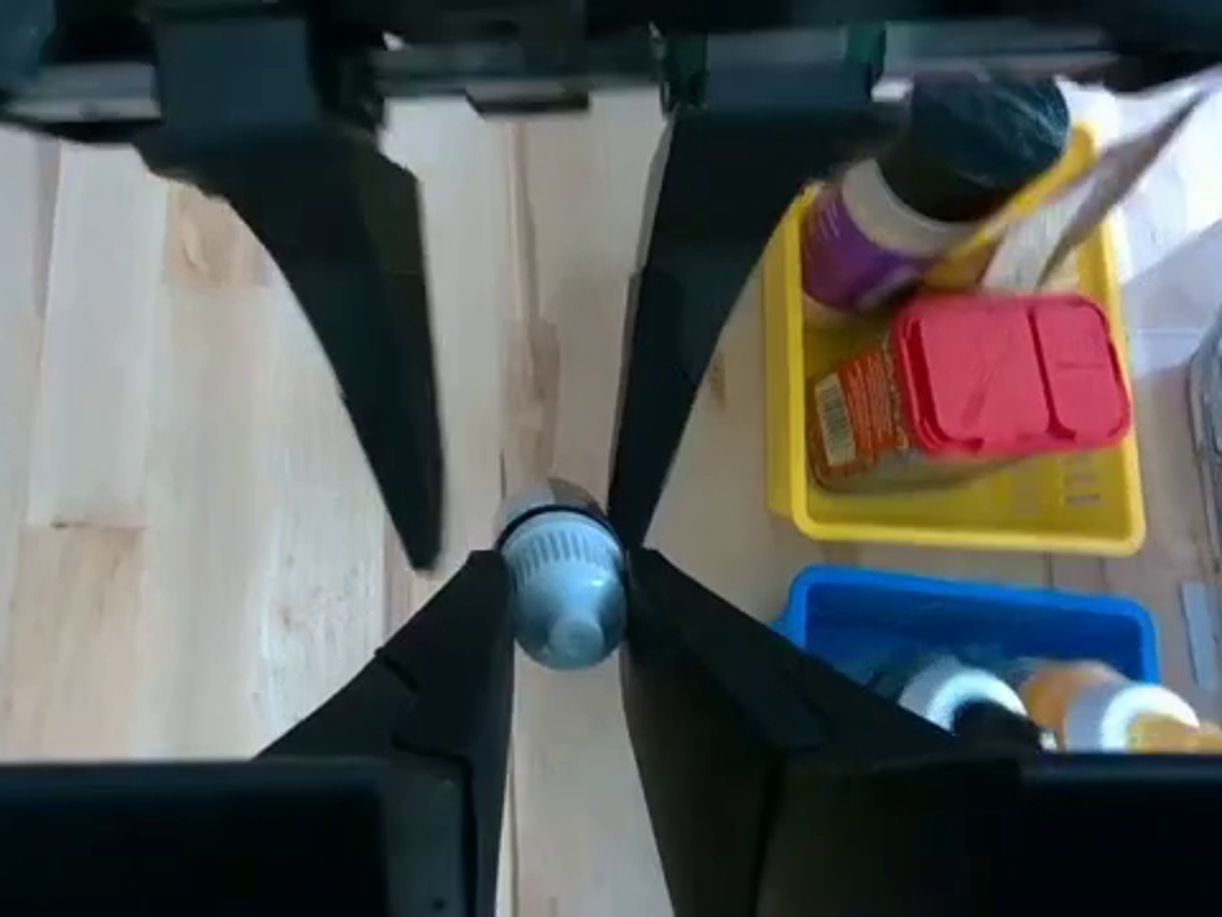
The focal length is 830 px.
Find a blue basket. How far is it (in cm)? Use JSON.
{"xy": [866, 615], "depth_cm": 26.8}
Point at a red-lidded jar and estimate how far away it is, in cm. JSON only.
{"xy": [983, 385], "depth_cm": 23.5}
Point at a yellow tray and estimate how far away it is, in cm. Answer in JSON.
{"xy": [1057, 505], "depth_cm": 28.2}
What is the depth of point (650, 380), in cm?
12.3
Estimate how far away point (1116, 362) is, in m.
0.239
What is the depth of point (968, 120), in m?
0.219
